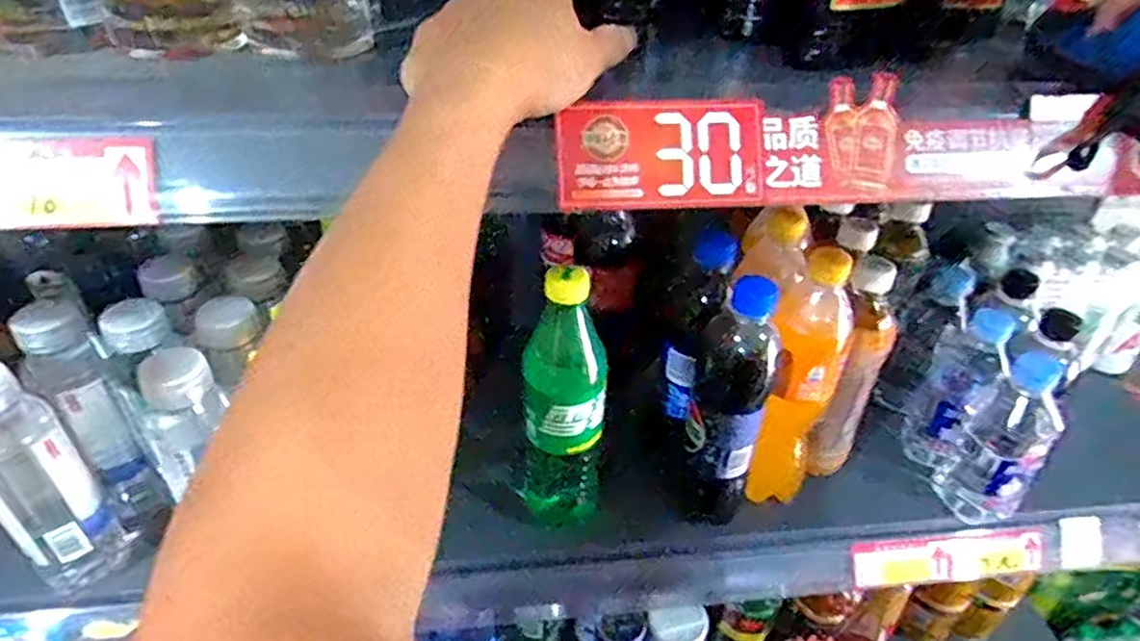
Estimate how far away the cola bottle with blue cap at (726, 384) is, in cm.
54.6
